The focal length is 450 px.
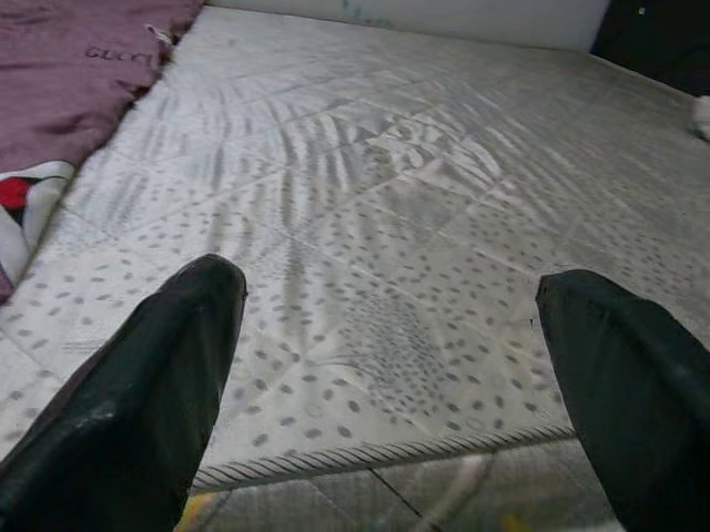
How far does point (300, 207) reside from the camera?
445 millimetres

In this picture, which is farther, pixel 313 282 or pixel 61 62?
pixel 61 62

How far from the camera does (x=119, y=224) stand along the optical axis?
380 millimetres

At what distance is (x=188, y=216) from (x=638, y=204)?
1.750ft

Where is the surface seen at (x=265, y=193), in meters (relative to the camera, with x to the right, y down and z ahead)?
(-0.092, -0.070, 0.458)

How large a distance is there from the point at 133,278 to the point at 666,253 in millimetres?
508

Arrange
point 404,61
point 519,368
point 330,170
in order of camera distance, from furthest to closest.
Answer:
point 404,61, point 330,170, point 519,368

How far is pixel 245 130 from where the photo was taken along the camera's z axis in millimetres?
582

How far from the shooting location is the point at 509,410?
28.2cm

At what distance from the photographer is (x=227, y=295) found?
3.45 inches

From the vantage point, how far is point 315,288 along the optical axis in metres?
0.35

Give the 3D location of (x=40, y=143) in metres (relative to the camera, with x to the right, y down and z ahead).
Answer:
(-0.294, -0.112, 0.421)

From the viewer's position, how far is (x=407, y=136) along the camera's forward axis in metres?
0.64

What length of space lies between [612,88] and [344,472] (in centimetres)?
127.7

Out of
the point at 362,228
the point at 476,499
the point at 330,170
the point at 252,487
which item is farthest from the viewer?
the point at 330,170

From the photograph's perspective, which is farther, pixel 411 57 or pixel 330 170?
pixel 411 57

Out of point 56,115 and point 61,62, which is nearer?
point 56,115

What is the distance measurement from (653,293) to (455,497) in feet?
0.94

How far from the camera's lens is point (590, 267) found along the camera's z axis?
1.407 ft

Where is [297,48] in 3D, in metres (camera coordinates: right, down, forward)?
(-0.128, -0.469, 0.983)

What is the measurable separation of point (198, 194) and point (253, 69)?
468mm

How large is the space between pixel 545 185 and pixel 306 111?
349mm

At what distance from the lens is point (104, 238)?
1.188ft
